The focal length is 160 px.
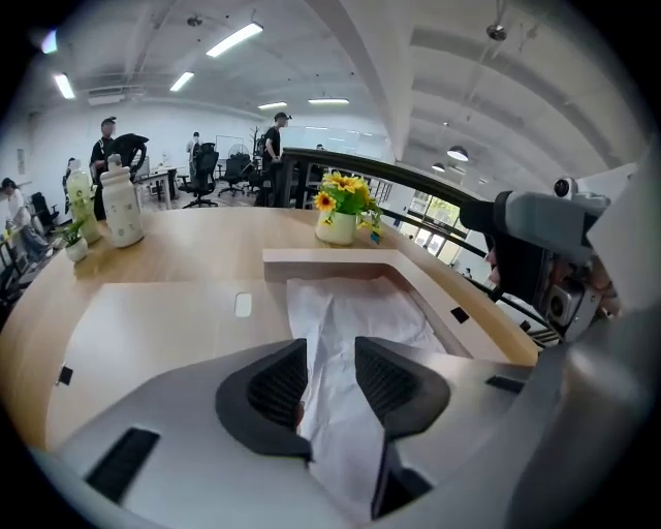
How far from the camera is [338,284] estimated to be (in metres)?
0.228

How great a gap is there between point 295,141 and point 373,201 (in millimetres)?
5452

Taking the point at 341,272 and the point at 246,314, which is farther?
the point at 341,272

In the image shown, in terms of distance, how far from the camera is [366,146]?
4173 millimetres

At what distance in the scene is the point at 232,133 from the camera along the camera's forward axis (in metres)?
3.435

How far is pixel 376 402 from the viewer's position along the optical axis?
70 millimetres

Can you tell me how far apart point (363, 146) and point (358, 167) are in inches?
187.64

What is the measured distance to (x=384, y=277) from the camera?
0.251 meters

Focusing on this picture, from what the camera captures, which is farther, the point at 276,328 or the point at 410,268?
the point at 410,268

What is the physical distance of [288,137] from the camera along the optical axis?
13.464 ft

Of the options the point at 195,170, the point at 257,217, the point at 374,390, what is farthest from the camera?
the point at 195,170

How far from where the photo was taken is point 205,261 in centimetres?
22.0

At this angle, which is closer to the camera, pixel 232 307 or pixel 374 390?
pixel 374 390

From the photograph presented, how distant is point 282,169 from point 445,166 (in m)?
6.278

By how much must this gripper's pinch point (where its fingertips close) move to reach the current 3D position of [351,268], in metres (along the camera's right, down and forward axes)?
(0.022, -0.046, 0.111)

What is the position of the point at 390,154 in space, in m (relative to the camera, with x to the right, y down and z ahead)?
(1.921, -3.457, 4.191)

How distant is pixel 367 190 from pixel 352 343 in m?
0.318

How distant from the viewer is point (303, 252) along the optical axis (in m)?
0.207

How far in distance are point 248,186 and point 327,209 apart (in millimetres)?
4313

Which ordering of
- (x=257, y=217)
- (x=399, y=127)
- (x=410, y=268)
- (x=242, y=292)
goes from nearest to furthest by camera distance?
(x=242, y=292) < (x=410, y=268) < (x=257, y=217) < (x=399, y=127)

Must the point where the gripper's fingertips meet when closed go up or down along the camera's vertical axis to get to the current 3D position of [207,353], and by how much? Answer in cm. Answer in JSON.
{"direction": "down", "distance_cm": 3.3}

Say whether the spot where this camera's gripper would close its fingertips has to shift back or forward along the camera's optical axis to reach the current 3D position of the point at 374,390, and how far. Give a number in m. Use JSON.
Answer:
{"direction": "back", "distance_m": 0.036}

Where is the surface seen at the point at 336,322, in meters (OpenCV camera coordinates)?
(0.007, 0.071, 0.178)

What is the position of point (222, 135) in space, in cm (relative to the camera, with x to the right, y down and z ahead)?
(-314.6, -373.0, 325.3)

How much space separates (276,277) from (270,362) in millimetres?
155

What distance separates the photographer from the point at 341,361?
141mm

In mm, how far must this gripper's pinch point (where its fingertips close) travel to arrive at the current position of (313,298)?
97
